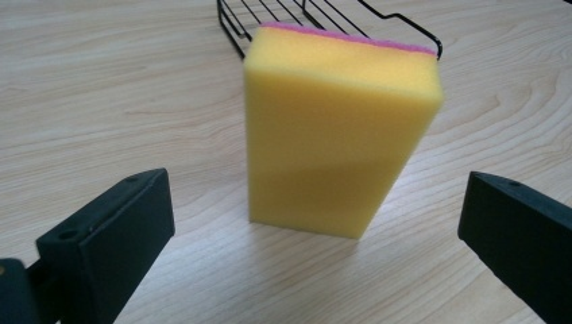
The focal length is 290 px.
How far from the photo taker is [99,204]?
0.07 metres

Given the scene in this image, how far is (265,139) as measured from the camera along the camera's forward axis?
0.12 m

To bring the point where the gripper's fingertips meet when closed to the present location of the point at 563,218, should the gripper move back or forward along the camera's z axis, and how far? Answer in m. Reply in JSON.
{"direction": "back", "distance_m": 0.049}

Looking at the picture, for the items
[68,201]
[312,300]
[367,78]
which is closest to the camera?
[367,78]

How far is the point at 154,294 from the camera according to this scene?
0.498 ft

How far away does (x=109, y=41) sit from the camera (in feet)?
0.94

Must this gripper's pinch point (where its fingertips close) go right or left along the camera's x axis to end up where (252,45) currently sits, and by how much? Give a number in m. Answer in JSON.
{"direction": "left", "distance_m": 0.022}

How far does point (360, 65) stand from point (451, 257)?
141 millimetres

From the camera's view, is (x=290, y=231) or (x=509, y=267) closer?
(x=509, y=267)

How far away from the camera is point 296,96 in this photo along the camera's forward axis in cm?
10.5

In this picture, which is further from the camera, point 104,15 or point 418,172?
point 104,15

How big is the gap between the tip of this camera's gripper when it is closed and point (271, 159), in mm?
28

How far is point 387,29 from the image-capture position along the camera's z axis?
35.2 centimetres

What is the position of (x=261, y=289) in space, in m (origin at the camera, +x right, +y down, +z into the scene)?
(-0.013, 0.070, 0.158)

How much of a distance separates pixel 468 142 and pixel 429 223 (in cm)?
9.5

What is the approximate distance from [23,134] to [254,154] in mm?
190

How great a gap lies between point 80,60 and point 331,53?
0.27 metres

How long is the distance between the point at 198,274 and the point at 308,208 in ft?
0.23

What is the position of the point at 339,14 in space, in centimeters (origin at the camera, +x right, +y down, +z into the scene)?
(6.4, -17.2, 33.9)

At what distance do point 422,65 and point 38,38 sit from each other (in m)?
0.35

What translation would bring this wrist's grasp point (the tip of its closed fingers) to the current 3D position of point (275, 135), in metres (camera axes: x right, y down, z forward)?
(-0.014, -0.017, 0.009)

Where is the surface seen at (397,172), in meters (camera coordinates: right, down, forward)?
(0.049, 0.005, 0.128)

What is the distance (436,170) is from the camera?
22.0 cm

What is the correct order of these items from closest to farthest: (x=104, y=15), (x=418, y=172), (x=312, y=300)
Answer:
(x=312, y=300)
(x=418, y=172)
(x=104, y=15)

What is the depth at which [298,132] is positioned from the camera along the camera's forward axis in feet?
0.39

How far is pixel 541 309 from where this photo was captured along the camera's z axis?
0.07 meters

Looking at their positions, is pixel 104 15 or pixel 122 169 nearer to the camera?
pixel 122 169
